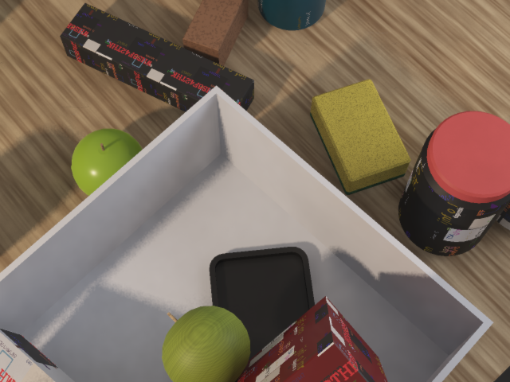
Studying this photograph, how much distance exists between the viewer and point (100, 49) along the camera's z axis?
81.0cm

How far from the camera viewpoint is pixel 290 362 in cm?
53.3

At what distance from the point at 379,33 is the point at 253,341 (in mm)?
361

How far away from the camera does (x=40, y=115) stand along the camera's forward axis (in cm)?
82.2

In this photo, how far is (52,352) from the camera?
28.42 inches

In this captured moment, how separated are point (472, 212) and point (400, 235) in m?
0.123

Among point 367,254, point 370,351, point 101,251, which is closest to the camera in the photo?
point 370,351

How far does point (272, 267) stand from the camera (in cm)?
75.2

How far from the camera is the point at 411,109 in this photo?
2.717ft

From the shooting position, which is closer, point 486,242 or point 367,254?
point 367,254

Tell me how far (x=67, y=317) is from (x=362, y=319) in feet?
0.880

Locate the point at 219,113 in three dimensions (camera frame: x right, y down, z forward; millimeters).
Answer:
(-32, -70, 725)

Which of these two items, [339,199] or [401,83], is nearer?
[339,199]

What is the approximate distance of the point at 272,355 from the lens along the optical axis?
60.5cm

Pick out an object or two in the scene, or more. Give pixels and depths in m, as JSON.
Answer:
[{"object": "sponge", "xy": [358, 137], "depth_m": 0.775}]

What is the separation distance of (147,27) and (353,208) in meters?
0.346

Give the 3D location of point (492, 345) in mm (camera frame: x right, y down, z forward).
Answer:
(215, 140, 730)

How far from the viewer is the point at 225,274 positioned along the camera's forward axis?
2.457 ft
